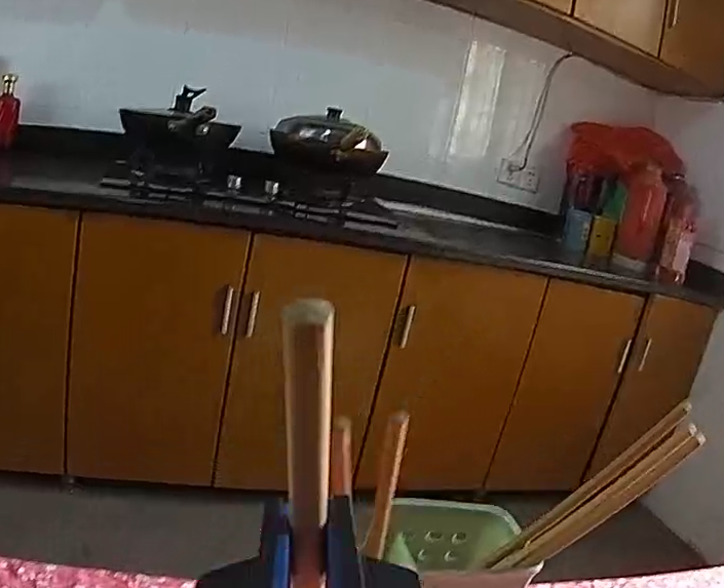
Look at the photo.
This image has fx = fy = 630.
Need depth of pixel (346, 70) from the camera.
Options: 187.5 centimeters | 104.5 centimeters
187.5 centimeters

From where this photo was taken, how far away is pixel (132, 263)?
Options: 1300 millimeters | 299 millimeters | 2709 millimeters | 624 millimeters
1300 millimeters

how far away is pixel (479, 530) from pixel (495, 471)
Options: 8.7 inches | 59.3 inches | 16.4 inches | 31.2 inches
59.3 inches

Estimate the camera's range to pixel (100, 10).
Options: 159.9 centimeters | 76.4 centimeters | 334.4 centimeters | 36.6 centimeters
159.9 centimeters

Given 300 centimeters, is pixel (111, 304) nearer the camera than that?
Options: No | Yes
Yes

